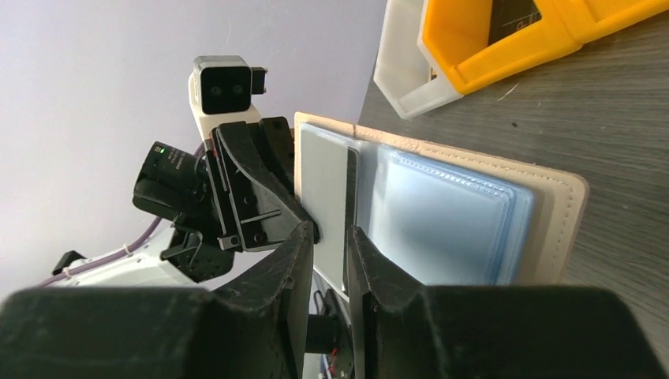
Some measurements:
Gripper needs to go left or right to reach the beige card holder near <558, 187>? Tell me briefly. Right, as far as I can tell.
